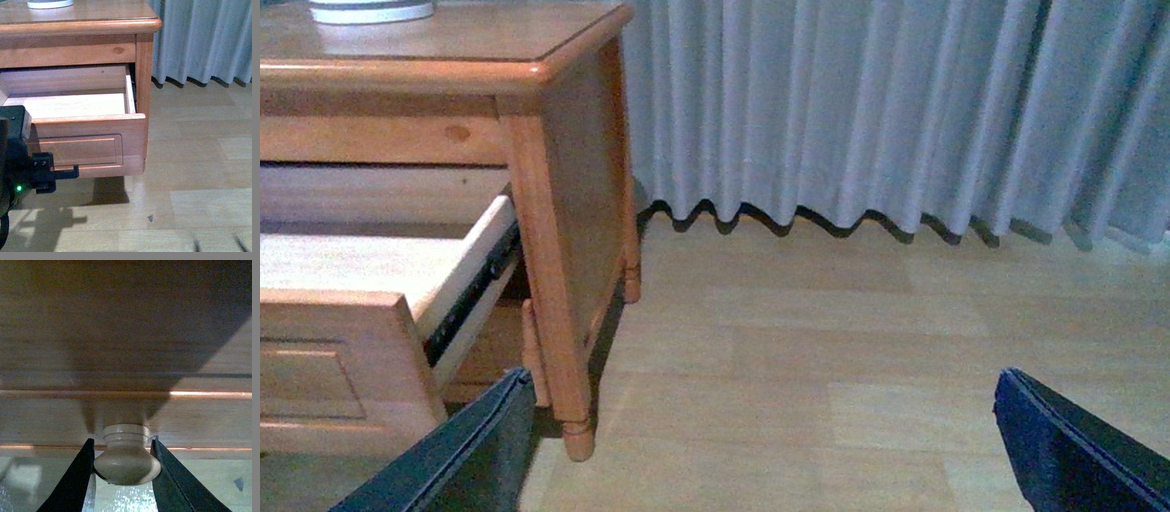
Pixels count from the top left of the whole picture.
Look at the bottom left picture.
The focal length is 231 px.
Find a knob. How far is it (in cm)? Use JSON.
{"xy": [126, 463], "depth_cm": 7.7}
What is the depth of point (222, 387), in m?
0.065
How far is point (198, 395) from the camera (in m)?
0.067
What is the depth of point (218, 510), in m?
0.062
